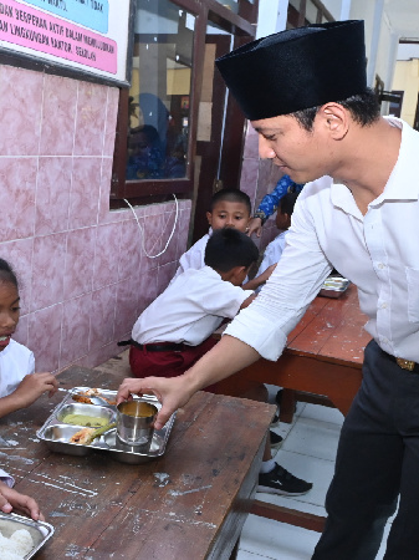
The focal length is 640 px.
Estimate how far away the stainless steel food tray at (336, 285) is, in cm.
359.4
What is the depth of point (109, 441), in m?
1.58
